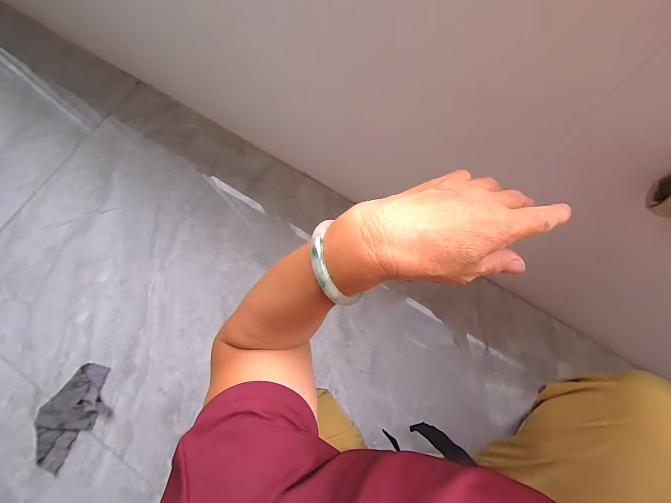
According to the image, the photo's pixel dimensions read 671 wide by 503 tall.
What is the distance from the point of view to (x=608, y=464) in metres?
0.317

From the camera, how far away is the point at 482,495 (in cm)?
27.2

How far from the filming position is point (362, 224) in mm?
199

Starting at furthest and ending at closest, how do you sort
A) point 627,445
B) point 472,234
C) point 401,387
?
1. point 401,387
2. point 627,445
3. point 472,234

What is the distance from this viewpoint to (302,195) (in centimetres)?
83.1

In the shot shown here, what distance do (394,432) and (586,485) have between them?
1.246ft

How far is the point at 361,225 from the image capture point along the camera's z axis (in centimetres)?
19.9

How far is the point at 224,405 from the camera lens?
24.2 cm

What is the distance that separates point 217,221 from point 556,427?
29.97 inches

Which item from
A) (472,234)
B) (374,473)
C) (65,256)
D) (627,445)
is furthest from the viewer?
(65,256)

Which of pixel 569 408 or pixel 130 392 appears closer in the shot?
pixel 569 408

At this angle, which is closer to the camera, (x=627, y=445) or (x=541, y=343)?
(x=627, y=445)

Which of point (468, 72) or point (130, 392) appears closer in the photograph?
point (130, 392)

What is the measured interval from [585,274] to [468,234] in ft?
3.249

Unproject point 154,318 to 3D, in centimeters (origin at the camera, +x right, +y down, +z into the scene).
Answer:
(-43.9, 16.4, 73.7)

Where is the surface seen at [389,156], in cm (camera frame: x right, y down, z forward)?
(14.9, -26.0, 83.0)

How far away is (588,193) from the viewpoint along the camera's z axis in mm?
867

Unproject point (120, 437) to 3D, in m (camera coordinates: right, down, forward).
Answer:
(-0.483, 0.419, 0.682)

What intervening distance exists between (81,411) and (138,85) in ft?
2.884

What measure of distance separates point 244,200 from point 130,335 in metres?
0.429

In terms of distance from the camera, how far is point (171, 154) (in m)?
0.846

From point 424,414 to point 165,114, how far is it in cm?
106.3

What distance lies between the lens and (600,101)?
0.759 m
